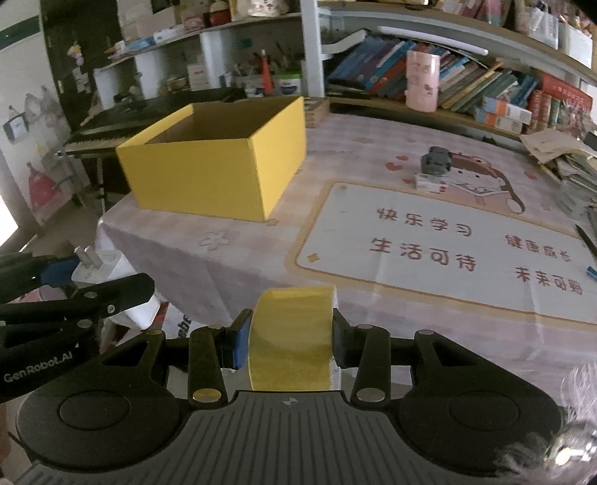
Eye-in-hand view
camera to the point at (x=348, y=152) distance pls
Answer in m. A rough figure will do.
approximately 0.50 m
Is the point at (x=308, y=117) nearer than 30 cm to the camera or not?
nope
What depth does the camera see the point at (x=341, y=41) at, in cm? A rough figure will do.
approximately 58 cm
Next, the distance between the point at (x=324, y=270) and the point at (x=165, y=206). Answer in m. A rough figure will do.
approximately 0.26 m
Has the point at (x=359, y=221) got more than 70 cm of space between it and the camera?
nope
